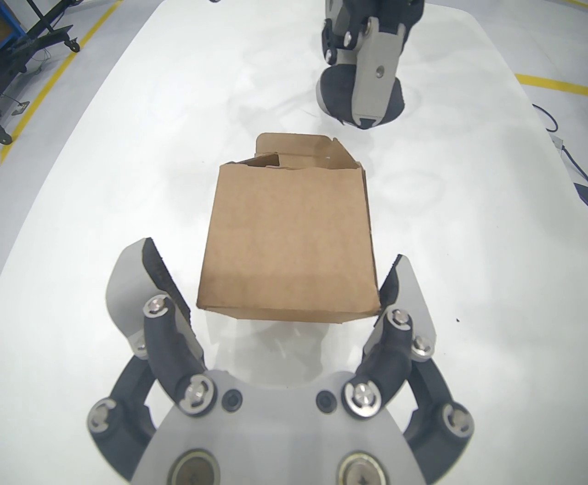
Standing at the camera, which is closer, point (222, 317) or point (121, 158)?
point (222, 317)

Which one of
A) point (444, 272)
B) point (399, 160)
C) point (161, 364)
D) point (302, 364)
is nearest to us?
point (161, 364)

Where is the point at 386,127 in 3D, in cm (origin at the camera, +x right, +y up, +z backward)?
(11.8, 13.3, -23.9)

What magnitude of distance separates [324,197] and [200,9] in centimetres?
49.5

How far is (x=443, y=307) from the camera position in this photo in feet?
0.55

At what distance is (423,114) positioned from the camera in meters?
0.25

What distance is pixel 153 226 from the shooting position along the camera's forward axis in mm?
200

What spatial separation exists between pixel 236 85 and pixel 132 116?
13.5 cm

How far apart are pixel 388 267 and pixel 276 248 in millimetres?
120

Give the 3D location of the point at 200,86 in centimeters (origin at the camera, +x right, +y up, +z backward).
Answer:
(-10.3, 20.7, -27.4)

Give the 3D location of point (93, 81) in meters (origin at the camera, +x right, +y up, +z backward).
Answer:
(-1.256, 1.102, -1.345)

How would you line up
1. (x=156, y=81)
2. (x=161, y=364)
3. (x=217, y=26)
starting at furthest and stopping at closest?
(x=217, y=26), (x=156, y=81), (x=161, y=364)

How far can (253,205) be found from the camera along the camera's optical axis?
114 mm

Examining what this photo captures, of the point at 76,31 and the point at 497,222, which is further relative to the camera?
the point at 76,31

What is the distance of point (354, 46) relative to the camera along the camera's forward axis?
12.2 cm

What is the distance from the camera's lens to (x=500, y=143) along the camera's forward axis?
0.23 m

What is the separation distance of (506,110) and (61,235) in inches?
20.72

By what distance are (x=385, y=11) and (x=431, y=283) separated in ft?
0.59

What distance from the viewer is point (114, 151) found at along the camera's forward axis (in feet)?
0.78

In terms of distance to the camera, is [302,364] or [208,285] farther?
[302,364]

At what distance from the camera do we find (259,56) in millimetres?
294

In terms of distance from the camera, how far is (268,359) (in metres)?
0.15

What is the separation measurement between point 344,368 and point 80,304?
0.712ft
